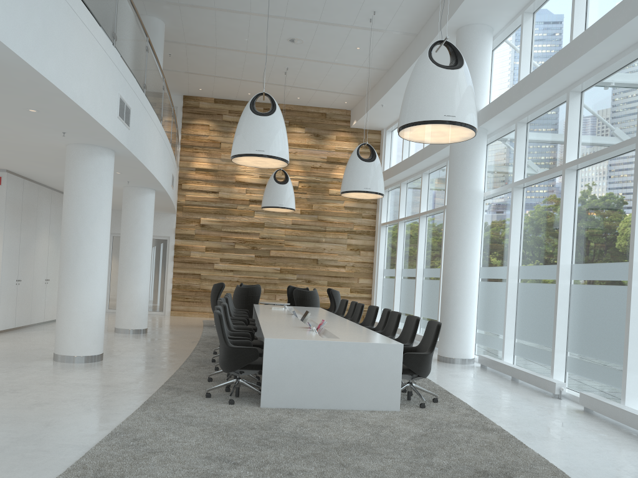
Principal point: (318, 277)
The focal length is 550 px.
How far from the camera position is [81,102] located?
5992 millimetres

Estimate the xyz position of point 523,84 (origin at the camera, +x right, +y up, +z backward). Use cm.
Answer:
(307, 291, -831)

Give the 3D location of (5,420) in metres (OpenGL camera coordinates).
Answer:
(-2.74, -1.25, -4.82)

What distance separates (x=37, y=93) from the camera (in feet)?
18.4

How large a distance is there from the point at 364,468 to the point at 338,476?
28 centimetres

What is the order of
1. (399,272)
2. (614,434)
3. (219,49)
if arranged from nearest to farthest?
(614,434) → (219,49) → (399,272)

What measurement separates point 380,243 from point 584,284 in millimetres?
9907

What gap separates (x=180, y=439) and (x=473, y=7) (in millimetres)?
8532

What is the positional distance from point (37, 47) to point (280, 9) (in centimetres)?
713

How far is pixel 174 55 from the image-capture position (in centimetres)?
1365

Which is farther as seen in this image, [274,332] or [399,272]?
[399,272]

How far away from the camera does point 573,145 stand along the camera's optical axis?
304 inches

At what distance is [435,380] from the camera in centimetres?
809

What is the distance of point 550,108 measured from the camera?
27.9 ft

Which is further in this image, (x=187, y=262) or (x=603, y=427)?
(x=187, y=262)

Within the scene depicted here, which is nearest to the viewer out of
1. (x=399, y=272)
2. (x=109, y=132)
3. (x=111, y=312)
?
(x=109, y=132)

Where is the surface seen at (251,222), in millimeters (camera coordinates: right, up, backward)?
(-2072, 1679, -16932)

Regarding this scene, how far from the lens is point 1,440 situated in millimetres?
4264

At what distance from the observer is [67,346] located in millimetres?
7786

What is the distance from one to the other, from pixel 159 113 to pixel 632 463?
31.4ft

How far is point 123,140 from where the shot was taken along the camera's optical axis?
768 cm

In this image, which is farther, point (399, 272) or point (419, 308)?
point (399, 272)

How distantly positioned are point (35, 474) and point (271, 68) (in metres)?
12.5
